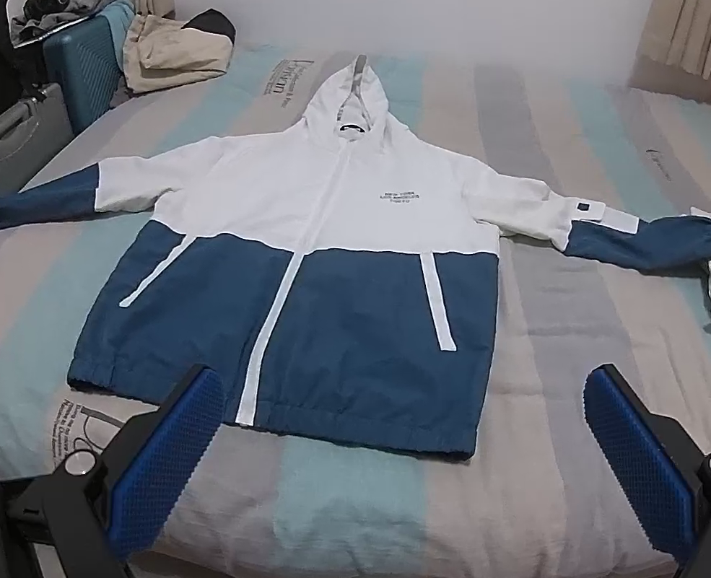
Is the bedsheet located at x=354, y=498 nearer to the camera than the surface at x=664, y=116, or the other way round?
Answer:
the bedsheet located at x=354, y=498
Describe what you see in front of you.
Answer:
A white and blue hooded jacket is laid out on a bed with a striped sheet, with a beige cloth item and some luggage-like cases at the back left, and my two blue-padded gripper fingers are in the foreground.
dist the bedsheet located at x=354, y=498 to the surface at x=382, y=384?
Answer:
141 mm
Estimate the distance between the camera and the surface at x=382, y=384.
Answer:
520 mm
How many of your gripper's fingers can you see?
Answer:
Two
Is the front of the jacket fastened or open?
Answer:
Fastened
